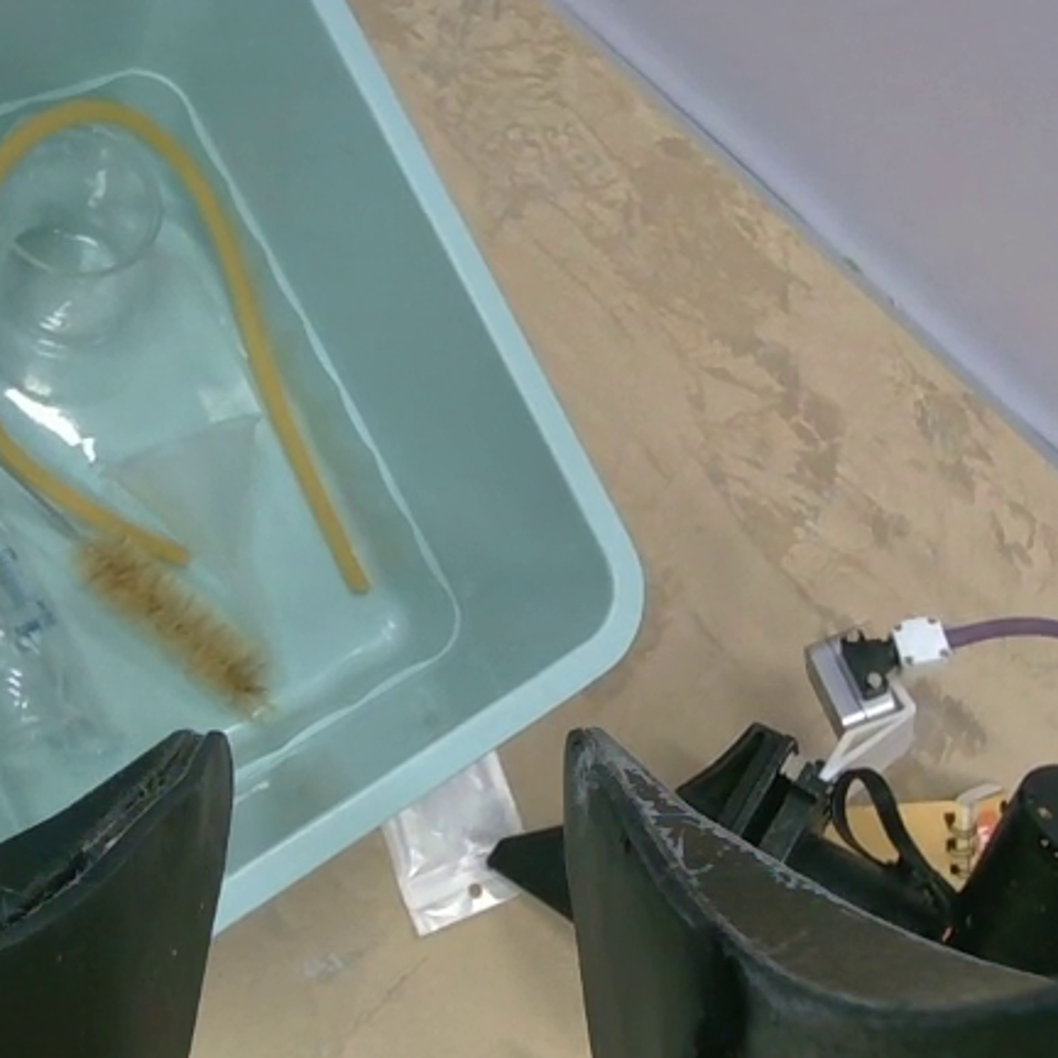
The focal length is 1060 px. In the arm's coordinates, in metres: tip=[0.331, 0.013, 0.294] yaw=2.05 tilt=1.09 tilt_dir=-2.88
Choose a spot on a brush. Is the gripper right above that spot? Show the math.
Brush: pixel (133, 584)
Spot straight below the gripper: (135, 787)
Offset right in the picture ~ -0.009 m
Offset up in the picture ~ 0.072 m
Picture right, in the arm's axes = (cos(yaw), sin(yaw)) = (cos(2.05), sin(2.05)) = (-0.461, 0.887)
Picture up, in the arm's axes = (-sin(yaw), cos(yaw)) = (-0.887, -0.461)
Move = offset right * picture right + offset up * picture up = -0.009 * (-0.461, 0.887) + 0.072 * (-0.887, -0.461) = (-0.060, -0.041) m
Target = tip + move = (0.331, 0.013) + (-0.060, -0.041) = (0.271, -0.028) m
Distance to move = sqrt((-0.060)**2 + (-0.041)**2) = 0.073 m
Lined up (within 0.02 m)? 0.073 >= 0.02, so no
